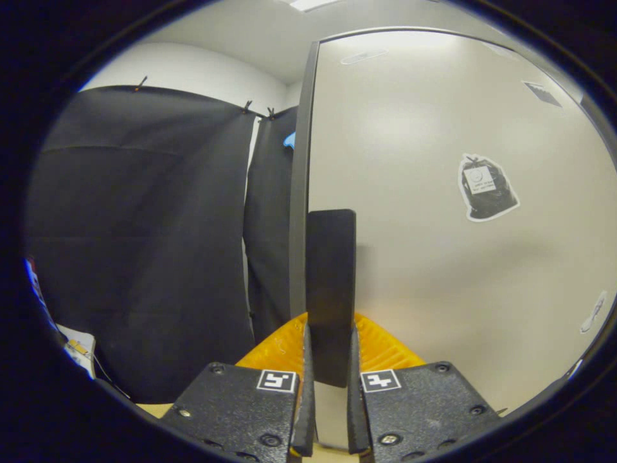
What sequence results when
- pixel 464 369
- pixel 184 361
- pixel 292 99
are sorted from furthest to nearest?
1. pixel 292 99
2. pixel 184 361
3. pixel 464 369

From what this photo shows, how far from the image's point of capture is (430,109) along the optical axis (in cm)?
11.7

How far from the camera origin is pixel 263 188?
104.3 centimetres

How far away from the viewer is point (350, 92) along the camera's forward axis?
6.42 inches

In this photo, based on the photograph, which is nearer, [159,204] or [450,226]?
[450,226]

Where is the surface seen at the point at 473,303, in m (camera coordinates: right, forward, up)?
(0.108, 0.095, -0.054)

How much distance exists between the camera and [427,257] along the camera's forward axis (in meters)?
0.118

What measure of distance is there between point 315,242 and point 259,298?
0.923 meters

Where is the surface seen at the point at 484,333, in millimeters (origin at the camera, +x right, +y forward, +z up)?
(119, 85, -80)

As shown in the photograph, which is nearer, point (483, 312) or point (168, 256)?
point (483, 312)

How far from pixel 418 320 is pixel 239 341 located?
1022 millimetres

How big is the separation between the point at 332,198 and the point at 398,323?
0.400ft

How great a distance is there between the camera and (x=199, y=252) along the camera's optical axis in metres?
0.751

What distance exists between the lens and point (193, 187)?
0.805 m

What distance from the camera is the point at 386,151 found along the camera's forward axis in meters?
0.140

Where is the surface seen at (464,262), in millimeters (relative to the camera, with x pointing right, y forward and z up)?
(100, 103, -23)

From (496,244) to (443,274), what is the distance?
4.4 centimetres

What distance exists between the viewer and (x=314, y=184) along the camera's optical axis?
0.178 metres

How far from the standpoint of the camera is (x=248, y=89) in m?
1.394

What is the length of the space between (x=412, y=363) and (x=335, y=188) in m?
0.148

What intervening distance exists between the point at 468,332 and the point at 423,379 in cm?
8.3

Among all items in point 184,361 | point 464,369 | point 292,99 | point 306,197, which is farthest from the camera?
point 292,99
